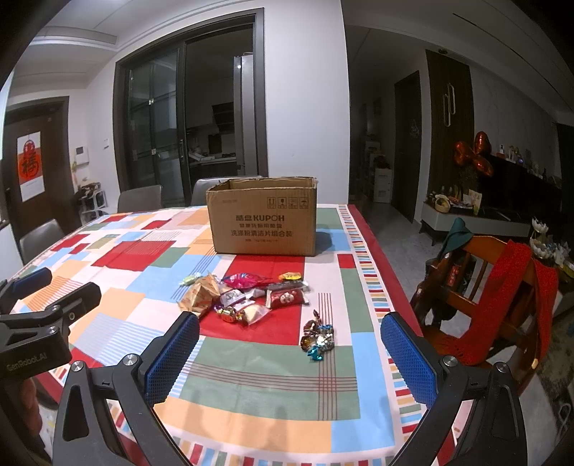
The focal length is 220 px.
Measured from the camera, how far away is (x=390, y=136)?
10.436 feet

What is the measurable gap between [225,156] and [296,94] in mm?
2586

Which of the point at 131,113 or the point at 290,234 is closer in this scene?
the point at 290,234

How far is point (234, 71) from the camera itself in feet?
4.674

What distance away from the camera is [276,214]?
0.443 metres

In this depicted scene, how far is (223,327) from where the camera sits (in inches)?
11.87

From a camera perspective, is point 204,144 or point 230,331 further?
point 204,144

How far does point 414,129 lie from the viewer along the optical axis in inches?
91.29

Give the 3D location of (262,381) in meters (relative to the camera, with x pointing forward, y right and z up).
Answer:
(0.222, -0.032, -0.157)

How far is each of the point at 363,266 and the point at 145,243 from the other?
24.42 inches

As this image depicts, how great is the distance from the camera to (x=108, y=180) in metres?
1.661

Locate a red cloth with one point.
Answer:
(502,286)

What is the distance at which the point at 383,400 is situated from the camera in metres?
0.186

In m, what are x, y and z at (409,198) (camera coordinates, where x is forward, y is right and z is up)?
(2.734, 1.670, 0.677)

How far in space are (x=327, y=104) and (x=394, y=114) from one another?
255.3 cm

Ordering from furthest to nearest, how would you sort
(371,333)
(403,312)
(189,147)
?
(189,147), (403,312), (371,333)

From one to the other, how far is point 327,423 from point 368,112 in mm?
4386

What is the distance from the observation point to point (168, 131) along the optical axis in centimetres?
154.7
